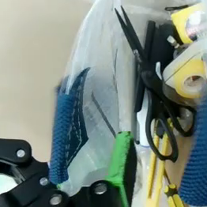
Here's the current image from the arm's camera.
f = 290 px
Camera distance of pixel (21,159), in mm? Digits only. 157
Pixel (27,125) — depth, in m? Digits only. 0.514
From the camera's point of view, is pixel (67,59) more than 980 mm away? no
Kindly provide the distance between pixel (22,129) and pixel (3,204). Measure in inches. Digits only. 15.9
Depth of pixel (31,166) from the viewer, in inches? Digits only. 6.3
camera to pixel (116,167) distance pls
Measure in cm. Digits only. 11.8
